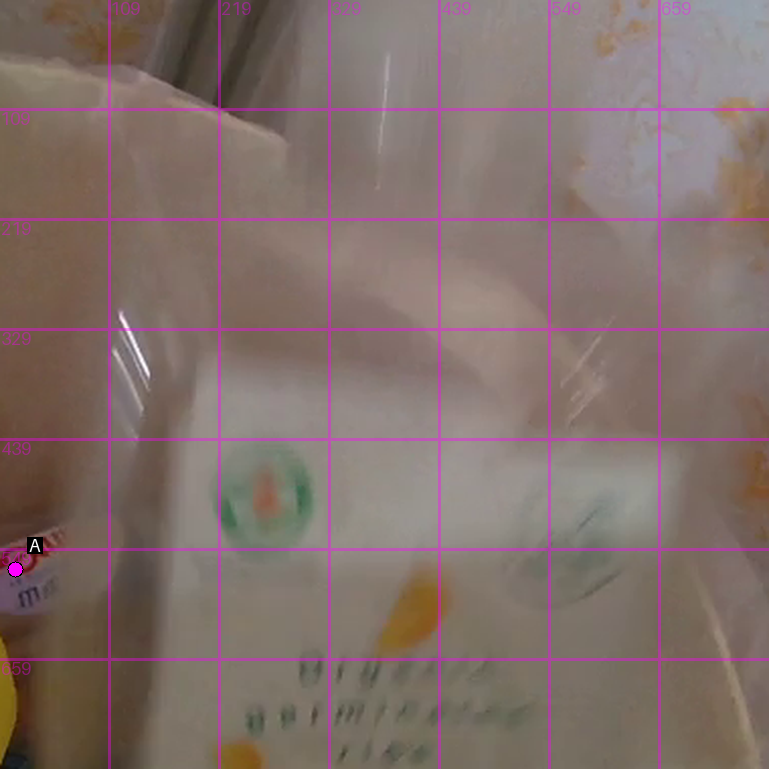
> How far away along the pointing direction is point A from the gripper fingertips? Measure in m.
0.131 meters.
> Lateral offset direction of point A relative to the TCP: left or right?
Left.
